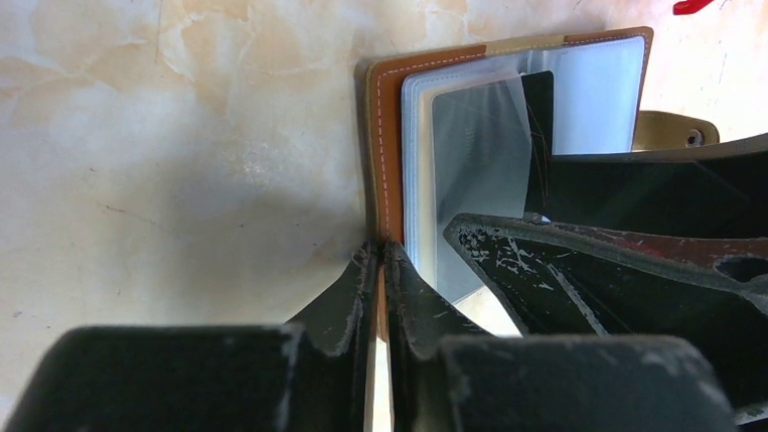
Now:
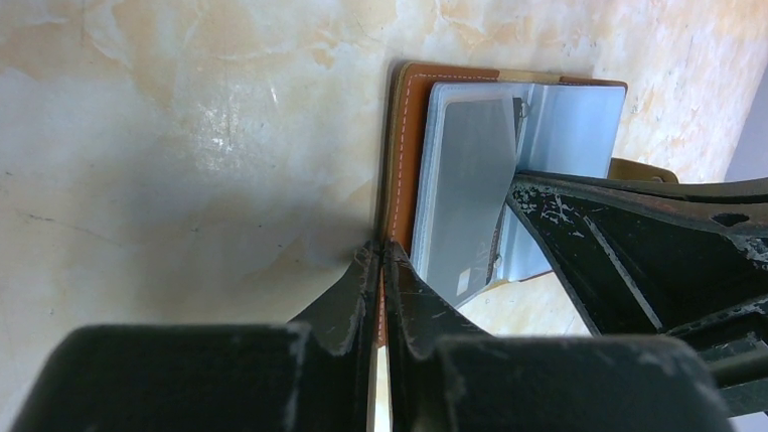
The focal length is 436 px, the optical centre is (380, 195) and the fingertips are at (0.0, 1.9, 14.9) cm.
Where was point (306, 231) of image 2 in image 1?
[339, 231]
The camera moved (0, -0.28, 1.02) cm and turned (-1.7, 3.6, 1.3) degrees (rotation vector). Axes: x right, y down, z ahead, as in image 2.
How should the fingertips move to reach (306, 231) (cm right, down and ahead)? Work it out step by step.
In image 1: (339, 231)
Lens distortion: small
Without the rotation = (339, 231) rotated by (1.7, -3.6, -1.3) degrees = (312, 219)
Parallax in y = 219 − 231 = -12 px
Pixels from centre = 219 − 195 = 24 px
Depth = (focal length × move down − pixels from centre × move ahead) ÷ parallax = (436 × (-0.28) − 24 × 1.02) ÷ (-12) = (-122.08 − 24.48) ÷ (-12) = -146.56 ÷ (-12) = 12.2 cm
Right of the camera = (x − centre x) × depth ÷ focal length = (306 − 380) × 12.2 ÷ 436 = -2.1 cm
Down from the camera = (y − centre y) × depth ÷ focal length = (231 − 195) × 12.2 ÷ 436 = 1.0 cm
Offset = (right, down, depth) − fingertips = (-2.1, 1.0, 12.2) − (0.0, 1.9, 14.9) = (-2.1, -0.9, -2.7) cm
Is that point where the fingertips would close? no
